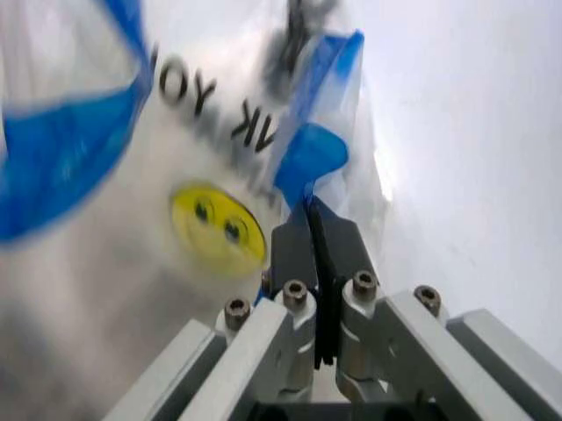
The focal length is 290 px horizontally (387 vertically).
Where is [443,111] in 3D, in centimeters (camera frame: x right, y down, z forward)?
(16.1, -7.4, 27.8)

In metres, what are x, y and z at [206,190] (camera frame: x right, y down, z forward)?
(-0.081, -0.018, 0.320)

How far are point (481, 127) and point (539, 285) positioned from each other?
12.1 centimetres

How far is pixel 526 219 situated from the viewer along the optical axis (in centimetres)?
26.0

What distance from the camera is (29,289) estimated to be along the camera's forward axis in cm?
47.8

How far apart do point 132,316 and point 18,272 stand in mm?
306

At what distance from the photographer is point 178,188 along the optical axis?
1.084 feet

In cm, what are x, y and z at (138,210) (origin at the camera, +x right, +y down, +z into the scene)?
(-17.3, -0.2, 34.8)

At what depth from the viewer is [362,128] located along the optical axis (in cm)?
29.6

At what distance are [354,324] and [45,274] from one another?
562 millimetres

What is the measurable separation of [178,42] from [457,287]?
38.4cm

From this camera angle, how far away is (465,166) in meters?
0.27

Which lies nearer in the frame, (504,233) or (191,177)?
(504,233)

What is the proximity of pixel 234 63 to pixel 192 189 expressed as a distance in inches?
4.62

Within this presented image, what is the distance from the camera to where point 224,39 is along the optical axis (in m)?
0.33

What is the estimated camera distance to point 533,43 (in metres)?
0.25

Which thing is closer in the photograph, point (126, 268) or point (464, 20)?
point (464, 20)

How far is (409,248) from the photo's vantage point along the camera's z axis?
0.956ft

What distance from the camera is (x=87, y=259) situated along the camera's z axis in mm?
433
